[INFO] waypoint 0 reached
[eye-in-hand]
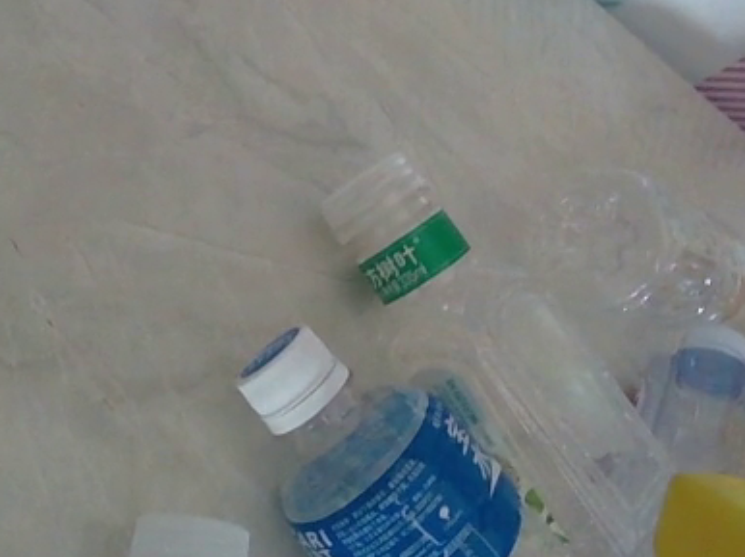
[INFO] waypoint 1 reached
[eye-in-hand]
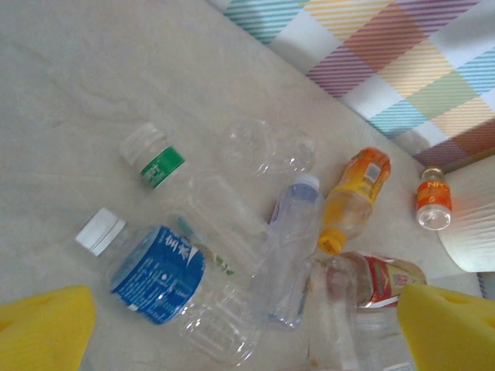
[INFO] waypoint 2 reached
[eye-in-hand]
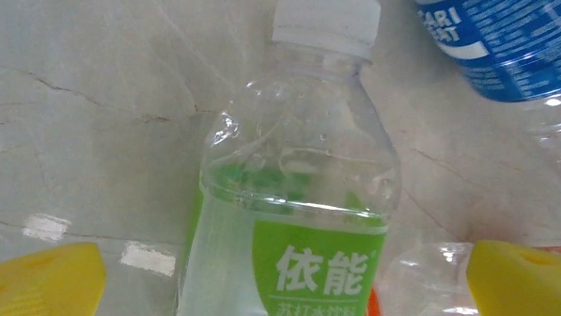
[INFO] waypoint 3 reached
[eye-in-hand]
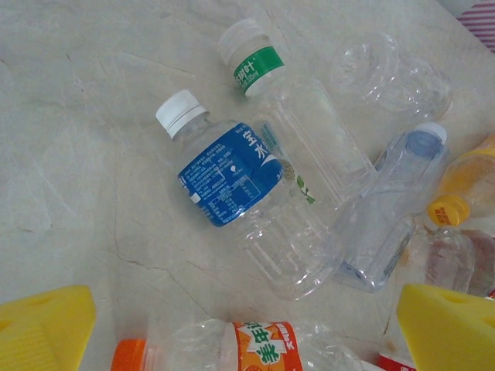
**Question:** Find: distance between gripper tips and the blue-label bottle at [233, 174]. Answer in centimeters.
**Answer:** 10.3

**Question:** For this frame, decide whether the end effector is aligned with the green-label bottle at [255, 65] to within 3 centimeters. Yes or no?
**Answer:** no

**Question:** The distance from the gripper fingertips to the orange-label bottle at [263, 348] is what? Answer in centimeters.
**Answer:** 11.1

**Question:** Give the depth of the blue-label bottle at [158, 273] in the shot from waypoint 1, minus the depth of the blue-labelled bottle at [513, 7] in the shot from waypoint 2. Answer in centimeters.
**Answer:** 10.6

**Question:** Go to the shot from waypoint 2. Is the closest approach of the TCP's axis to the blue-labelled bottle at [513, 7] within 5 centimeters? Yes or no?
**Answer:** no

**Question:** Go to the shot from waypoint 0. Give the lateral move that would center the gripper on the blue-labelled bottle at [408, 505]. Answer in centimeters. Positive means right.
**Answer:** 3.8

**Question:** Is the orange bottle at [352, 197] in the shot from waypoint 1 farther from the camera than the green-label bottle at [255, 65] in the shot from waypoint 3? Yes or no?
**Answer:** yes

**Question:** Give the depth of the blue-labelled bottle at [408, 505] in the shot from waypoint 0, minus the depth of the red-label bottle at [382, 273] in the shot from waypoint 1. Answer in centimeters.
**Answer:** -14.1

